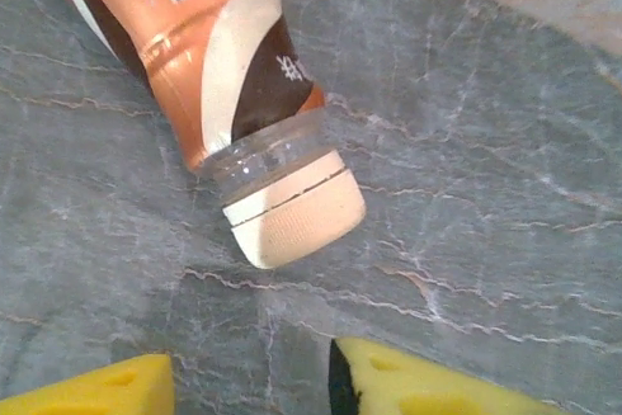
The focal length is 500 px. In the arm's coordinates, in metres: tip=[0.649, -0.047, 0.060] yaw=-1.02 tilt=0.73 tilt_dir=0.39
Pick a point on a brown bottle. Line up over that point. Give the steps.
Brown bottle: at (187, 27)
Going straight down, the gripper lands at: (231, 351)
Gap right in the image ≈ -0.014 m
Gap up in the image ≈ 0.066 m
Image right, in the arm's axes = (cos(yaw), sin(yaw)) = (cos(-1.02), sin(-1.02)) = (0.523, -0.852)
Image up, in the arm's axes = (-sin(yaw), cos(yaw)) = (0.852, 0.523)
Move = gap right × image right + gap up × image up = -0.014 × (0.523, -0.852) + 0.066 × (0.852, 0.523) = (0.049, 0.046) m
Target = tip + move = (0.649, -0.047) + (0.049, 0.046) = (0.698, -0.001) m
Distance to move = √(0.049² + 0.046²) = 0.067 m
Already lined up (within 0.02 m)? 0.067 ≥ 0.02, so no
